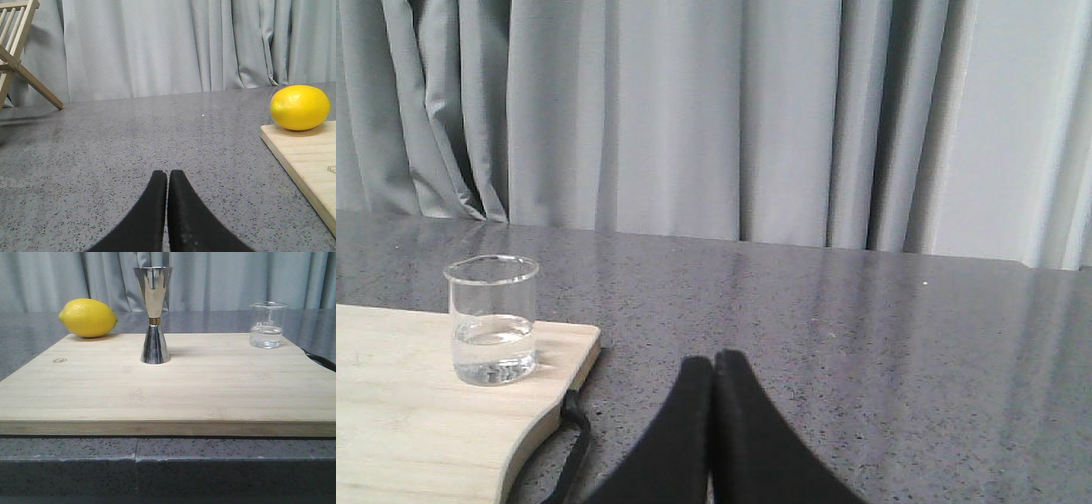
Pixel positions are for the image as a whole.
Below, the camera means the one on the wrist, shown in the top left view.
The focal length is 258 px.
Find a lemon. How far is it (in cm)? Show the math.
Location: (299, 107)
Endpoints: (300, 85), (300, 130)
Span in the image = 130 - 85 = 45 px
Physical span ≈ 6.2 cm
Depth = focal length · physical span / span in the image = 258 · 6.2 / 45 = 35.5 cm
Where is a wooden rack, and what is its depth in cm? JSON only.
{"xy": [18, 47], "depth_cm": 53.2}
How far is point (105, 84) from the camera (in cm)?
73.1
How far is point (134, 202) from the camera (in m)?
0.284
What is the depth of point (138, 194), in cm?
29.5
